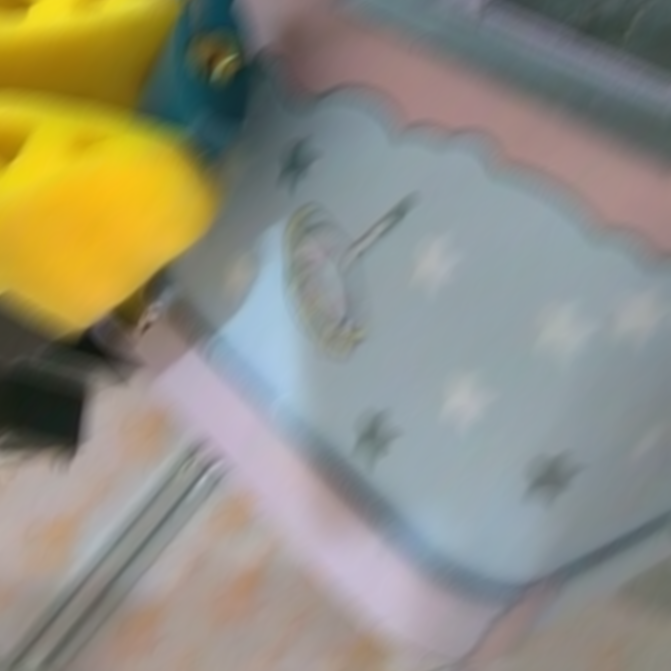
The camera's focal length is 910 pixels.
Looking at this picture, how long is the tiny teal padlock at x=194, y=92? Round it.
2 centimeters.

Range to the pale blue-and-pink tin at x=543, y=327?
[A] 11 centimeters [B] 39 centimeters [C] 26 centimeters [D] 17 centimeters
[A]

